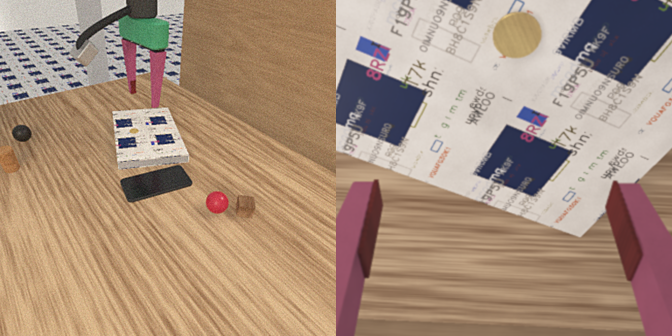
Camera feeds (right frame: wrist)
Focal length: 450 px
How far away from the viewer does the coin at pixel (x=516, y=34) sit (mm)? Approx. 217 mm
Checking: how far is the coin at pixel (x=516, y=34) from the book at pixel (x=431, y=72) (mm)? Approx. 49 mm
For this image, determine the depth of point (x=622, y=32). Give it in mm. Approx. 222 mm
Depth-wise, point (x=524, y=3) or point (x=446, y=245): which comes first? Point (x=524, y=3)
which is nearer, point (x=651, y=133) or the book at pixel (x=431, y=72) The book at pixel (x=431, y=72)
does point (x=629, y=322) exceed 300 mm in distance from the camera Yes
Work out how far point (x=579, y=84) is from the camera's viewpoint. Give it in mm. Approx. 240 mm
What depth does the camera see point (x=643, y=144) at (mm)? Approx. 270 mm
